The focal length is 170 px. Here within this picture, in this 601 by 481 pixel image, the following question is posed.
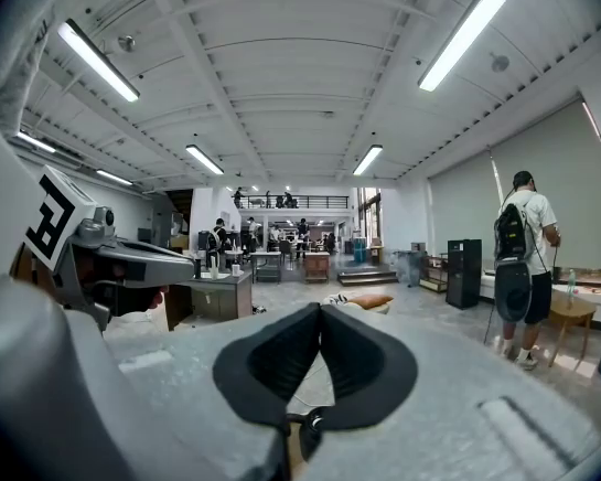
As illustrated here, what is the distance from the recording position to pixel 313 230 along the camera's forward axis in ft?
20.009

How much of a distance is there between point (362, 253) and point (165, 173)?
672.8cm

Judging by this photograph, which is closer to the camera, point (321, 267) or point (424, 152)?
point (424, 152)

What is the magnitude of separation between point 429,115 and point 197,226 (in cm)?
618.7

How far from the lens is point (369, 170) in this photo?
12.424 feet

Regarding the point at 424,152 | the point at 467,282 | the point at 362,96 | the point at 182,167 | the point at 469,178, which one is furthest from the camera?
the point at 182,167

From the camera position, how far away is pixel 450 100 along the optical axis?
122.6 cm

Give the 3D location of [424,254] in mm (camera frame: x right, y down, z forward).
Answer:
(2775, 377, 3209)

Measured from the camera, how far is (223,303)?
1.814 meters

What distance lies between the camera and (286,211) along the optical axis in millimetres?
5897

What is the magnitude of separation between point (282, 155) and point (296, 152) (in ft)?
0.986

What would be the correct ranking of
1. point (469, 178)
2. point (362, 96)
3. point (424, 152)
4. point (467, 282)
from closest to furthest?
point (362, 96), point (467, 282), point (469, 178), point (424, 152)

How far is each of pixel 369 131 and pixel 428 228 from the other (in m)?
2.636

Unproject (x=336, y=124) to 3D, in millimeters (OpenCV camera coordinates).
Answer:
(542, -1798, 2168)

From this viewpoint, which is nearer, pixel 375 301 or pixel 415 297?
pixel 375 301

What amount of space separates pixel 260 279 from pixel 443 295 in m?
4.226

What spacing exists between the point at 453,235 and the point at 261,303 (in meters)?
3.953

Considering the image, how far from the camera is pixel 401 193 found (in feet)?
13.603

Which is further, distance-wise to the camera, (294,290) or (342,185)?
(342,185)

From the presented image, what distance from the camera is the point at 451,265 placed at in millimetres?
2039

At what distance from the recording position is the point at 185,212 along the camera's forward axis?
5524 millimetres

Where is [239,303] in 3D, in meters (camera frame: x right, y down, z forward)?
(-0.550, 0.578, 1.456)

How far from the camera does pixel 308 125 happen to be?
2.236 metres
